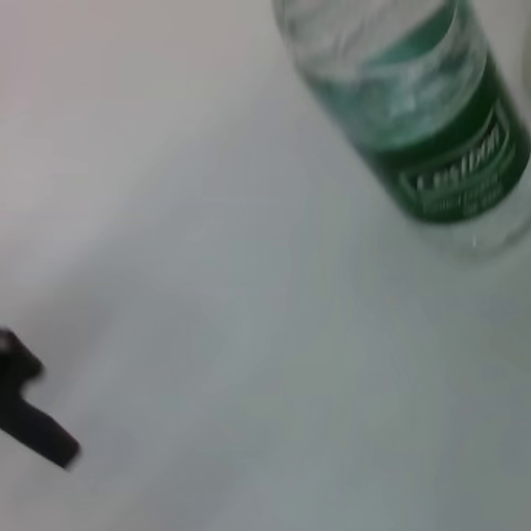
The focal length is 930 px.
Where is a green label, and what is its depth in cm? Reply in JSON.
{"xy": [453, 176], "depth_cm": 32.9}
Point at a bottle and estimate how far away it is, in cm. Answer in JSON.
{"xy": [402, 73], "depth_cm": 29.1}
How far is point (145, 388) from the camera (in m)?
0.426
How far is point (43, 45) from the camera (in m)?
0.565
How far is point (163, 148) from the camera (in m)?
0.485
